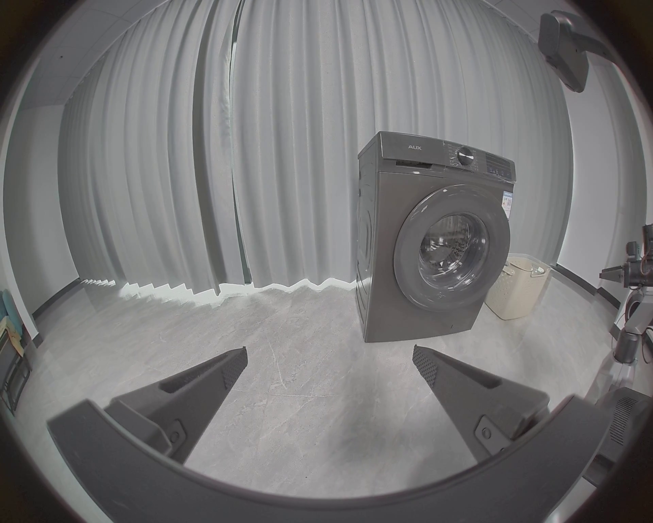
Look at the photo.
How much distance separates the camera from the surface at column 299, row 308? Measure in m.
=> 1.041
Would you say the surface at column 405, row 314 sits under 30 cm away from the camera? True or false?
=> False
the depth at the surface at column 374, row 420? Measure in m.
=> 0.450
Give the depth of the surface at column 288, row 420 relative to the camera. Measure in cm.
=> 45.9
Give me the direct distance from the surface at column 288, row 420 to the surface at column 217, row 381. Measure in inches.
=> 24.5
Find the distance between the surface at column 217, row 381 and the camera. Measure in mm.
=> 66
